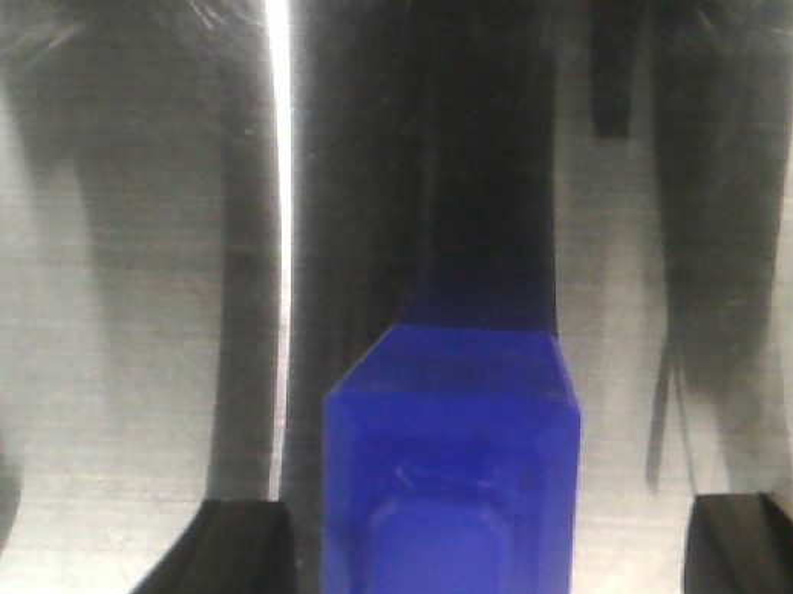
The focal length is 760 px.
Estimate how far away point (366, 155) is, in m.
0.196
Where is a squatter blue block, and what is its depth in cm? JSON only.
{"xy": [450, 437], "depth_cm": 12.9}
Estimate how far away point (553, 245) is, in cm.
19.8
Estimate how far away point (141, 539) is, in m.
0.217
